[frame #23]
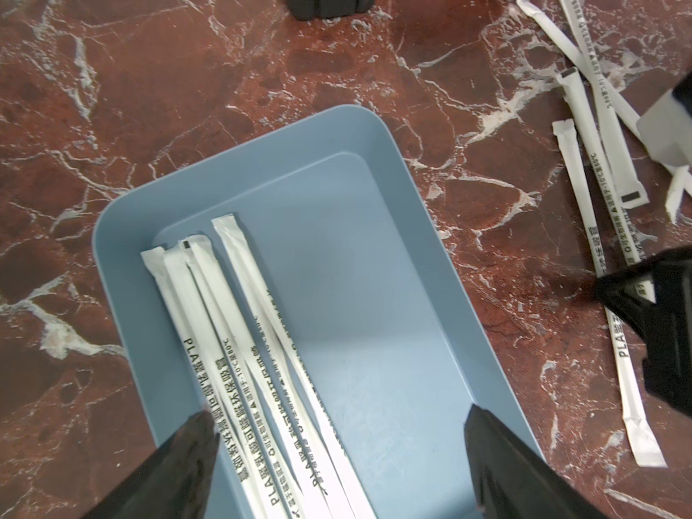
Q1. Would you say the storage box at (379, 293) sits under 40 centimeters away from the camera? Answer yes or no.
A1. yes

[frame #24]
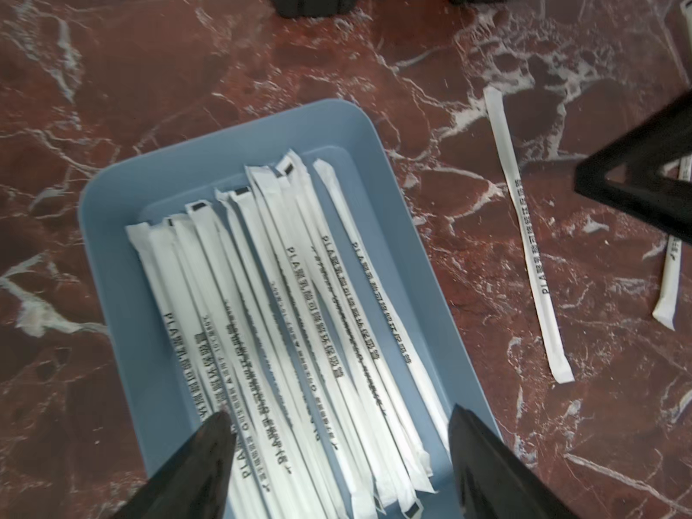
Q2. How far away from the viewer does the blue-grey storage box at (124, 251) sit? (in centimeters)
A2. 18.7 centimeters

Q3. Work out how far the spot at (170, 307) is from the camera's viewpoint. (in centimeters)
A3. 19.1 centimeters

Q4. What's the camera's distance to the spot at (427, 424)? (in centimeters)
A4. 20.5 centimeters

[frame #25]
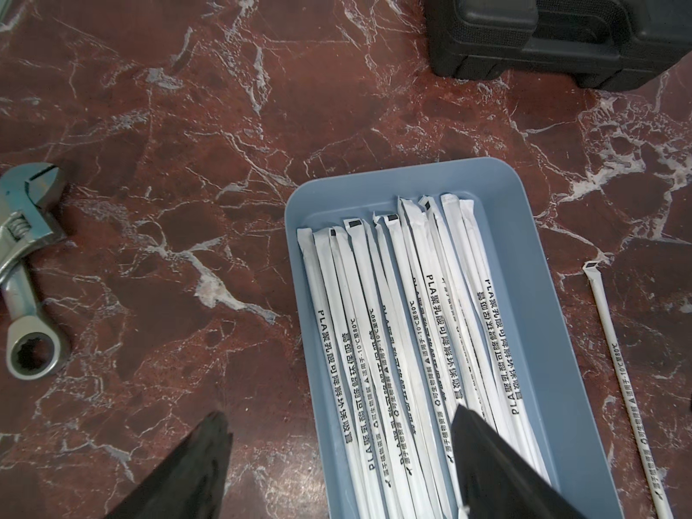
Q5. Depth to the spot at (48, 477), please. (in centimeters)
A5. 18.9 centimeters

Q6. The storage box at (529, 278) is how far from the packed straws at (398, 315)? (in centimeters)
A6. 10.7 centimeters

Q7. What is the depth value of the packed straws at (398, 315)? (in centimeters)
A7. 22.7 centimeters

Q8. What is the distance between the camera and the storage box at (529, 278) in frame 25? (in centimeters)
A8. 23.2 centimeters

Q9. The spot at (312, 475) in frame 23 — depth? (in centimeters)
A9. 18.1 centimeters

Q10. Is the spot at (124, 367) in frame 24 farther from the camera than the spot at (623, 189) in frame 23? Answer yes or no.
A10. no

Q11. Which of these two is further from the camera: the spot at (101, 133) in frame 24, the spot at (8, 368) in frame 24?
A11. the spot at (101, 133) in frame 24

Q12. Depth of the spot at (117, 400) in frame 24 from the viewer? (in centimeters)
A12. 18.7 centimeters

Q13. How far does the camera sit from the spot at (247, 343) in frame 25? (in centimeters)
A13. 22.0 centimeters

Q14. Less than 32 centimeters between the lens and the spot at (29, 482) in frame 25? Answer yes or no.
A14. yes

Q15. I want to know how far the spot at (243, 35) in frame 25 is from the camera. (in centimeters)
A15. 27.1 centimeters

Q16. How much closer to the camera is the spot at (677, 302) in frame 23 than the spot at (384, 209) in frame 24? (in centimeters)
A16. 8.2 centimeters

